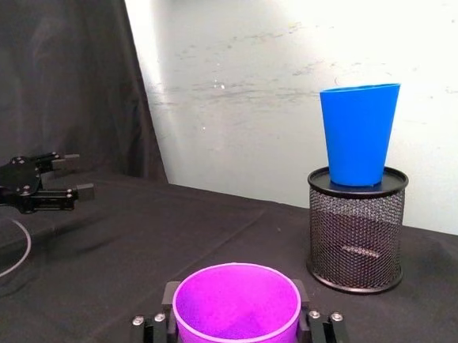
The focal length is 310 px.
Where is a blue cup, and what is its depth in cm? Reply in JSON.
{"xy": [358, 114], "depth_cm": 24.5}
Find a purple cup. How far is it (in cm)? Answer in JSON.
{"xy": [236, 308], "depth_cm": 16.5}
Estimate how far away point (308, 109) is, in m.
0.725
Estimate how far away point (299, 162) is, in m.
0.786
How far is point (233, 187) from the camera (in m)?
0.954
